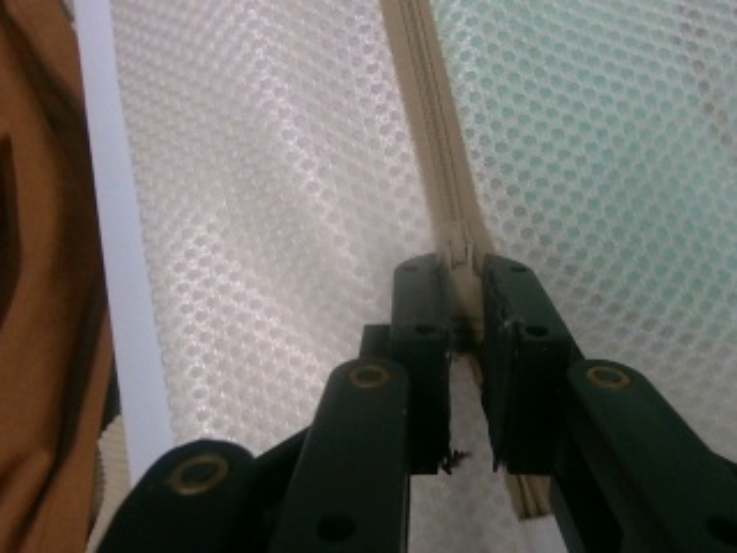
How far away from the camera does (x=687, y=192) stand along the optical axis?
12.4cm

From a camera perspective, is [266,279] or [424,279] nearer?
[424,279]

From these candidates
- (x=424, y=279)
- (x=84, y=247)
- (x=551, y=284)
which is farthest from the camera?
(x=84, y=247)

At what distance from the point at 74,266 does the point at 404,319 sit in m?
0.18

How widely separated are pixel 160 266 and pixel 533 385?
0.347 feet

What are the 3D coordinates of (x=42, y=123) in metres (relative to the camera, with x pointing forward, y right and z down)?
(0.212, -0.131, -0.062)

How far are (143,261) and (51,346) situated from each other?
8.7 cm

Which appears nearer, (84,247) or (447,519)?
(447,519)

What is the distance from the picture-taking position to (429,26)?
0.12m

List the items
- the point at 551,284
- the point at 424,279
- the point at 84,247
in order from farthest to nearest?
1. the point at 84,247
2. the point at 551,284
3. the point at 424,279

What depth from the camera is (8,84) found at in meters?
0.21

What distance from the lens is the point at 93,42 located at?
0.15 m

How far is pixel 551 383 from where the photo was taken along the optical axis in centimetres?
7.0

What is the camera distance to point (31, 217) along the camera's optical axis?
0.21 metres

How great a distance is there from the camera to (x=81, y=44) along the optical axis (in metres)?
0.15

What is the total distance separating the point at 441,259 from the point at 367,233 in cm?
2.7

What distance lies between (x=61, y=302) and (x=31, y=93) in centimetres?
8.8

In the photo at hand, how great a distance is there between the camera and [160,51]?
0.488ft

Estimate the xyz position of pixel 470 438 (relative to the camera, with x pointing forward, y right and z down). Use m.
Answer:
(0.094, 0.020, 0.031)

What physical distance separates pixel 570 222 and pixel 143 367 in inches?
4.58

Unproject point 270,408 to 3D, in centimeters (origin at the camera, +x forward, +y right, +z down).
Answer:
(11.8, -2.2, 3.1)

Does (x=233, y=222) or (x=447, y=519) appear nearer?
(x=447, y=519)

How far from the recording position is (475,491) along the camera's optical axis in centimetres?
9.1
